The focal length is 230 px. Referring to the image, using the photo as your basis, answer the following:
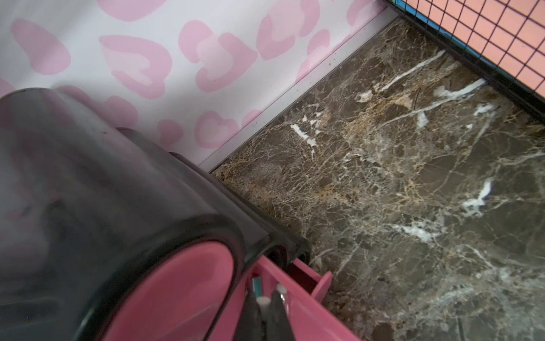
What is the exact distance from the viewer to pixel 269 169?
0.27m

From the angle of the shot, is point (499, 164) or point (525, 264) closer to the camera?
point (525, 264)

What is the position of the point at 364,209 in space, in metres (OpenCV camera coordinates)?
(0.083, 0.034, 0.210)

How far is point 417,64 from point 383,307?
8.31 inches

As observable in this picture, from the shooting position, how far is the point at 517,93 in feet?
0.60

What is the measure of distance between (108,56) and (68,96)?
0.149 ft

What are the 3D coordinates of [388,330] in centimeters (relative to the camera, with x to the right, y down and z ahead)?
(8.9, 11.6, 17.6)

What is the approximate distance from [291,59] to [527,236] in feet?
0.83

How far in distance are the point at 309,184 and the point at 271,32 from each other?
0.506 feet

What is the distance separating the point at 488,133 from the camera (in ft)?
0.62

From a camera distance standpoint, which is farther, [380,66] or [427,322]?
[380,66]

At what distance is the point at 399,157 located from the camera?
21.1 centimetres

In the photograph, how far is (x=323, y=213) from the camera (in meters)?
0.22

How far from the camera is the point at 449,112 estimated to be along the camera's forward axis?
206mm

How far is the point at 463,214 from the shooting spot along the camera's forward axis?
180 millimetres

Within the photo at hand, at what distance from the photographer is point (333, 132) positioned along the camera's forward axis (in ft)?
0.81

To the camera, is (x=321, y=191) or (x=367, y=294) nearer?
(x=367, y=294)

